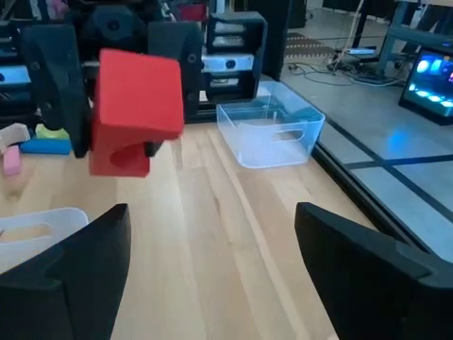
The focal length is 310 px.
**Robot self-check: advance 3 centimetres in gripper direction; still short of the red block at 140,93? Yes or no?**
no

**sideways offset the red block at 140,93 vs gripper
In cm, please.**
Best guess: 2.5 centimetres left.

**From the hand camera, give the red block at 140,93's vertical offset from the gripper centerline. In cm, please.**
Around 4.3 centimetres up, I think.

